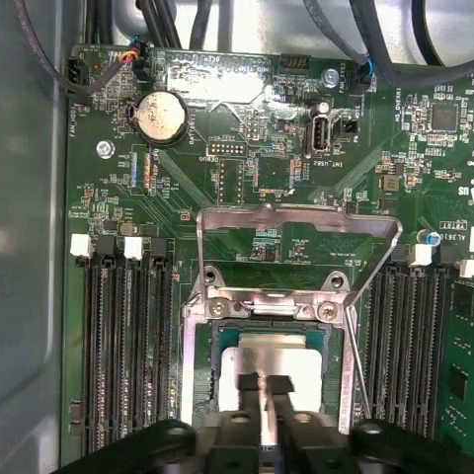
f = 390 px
Input: How wide does the hand have to open to take the chip at pixel (443, 113)?
Output: around 1.1 centimeters
Input: If I drew a straight line from the circuit board at pixel (454, 162) to the chip at pixel (443, 113), how long would it be?
Output: around 2.2 centimeters
Input: What's the z-distance of the circuit board at pixel (454, 162) from the camera?
Output: around 17.3 centimeters
